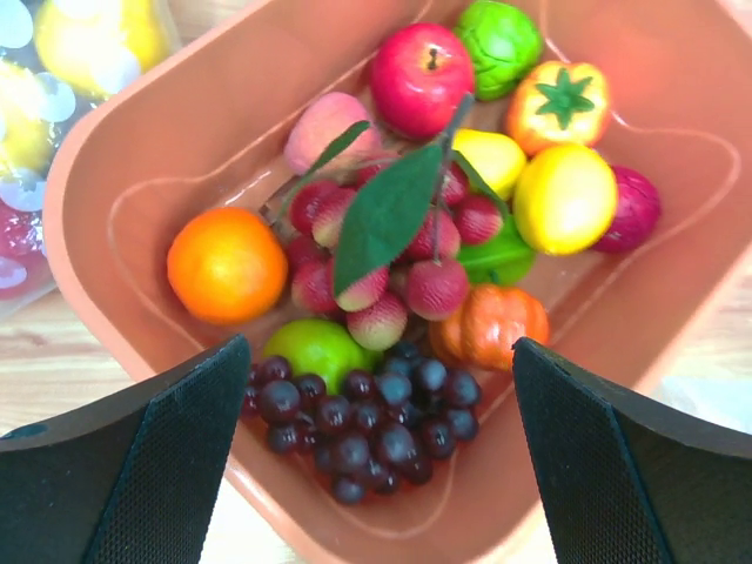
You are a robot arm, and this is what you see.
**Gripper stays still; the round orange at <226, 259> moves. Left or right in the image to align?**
right

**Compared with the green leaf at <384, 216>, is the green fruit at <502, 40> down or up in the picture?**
up

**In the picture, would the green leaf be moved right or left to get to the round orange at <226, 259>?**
left

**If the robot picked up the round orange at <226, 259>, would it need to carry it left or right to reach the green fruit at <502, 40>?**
right

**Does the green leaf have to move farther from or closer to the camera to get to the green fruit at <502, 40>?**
farther

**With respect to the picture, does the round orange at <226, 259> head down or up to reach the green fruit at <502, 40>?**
up

